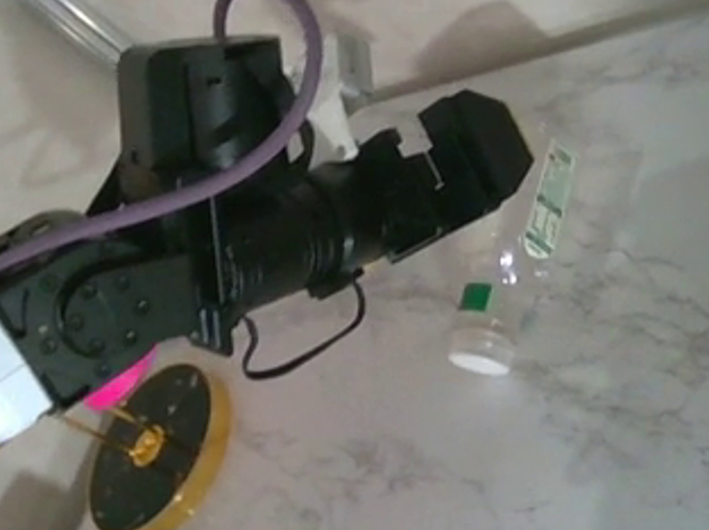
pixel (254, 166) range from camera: 365mm.
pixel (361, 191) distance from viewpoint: 438mm.
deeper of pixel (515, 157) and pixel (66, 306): Pixel (515, 157).
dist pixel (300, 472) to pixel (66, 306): 344mm.
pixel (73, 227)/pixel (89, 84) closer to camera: Pixel (73, 227).
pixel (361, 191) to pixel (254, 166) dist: 86mm.
